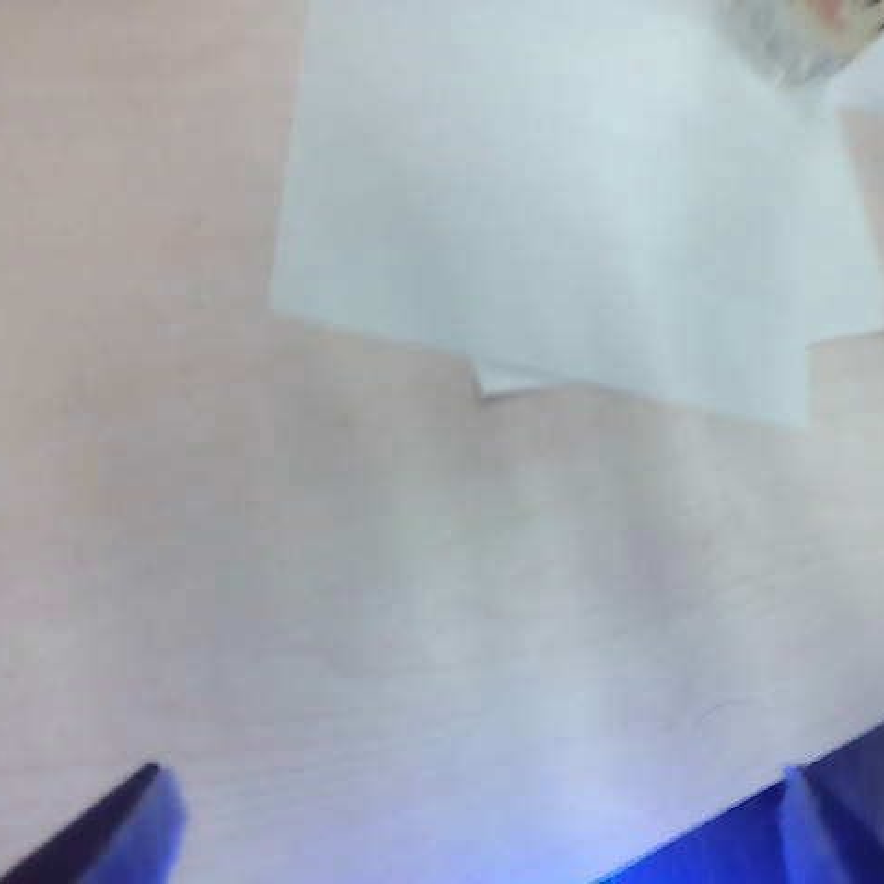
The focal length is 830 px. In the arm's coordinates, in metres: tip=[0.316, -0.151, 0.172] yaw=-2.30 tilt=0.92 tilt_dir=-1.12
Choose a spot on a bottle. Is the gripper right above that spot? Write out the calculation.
Bottle: at (794, 41)
Where the gripper would land: (263, 743)
Gap right in the image ≈ 0.167 m
Gap up in the image ≈ 0.274 m
Image right, in the arm's axes = (cos(yaw), sin(yaw)) = (cos(-2.30), sin(-2.30)) = (-0.666, -0.746)
Image up, in the arm's axes = (-sin(yaw), cos(yaw)) = (0.746, -0.666)
Move = gap right × image right + gap up × image up = 0.167 × (-0.666, -0.746) + 0.274 × (0.746, -0.666) = (0.093, -0.307) m
Target = tip + move = (0.316, -0.151) + (0.093, -0.307) = (0.409, -0.458) m
Length of the move = √(0.093² + (-0.307)²) = 0.321 m
Lined up (within 0.02 m)? 0.321 ≥ 0.02, so no
